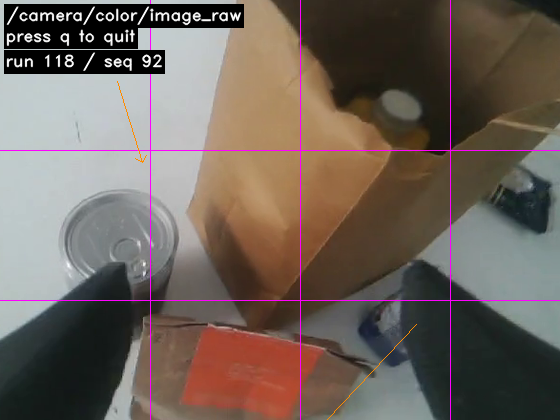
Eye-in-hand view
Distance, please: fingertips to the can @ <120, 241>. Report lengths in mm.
roughly 212 mm
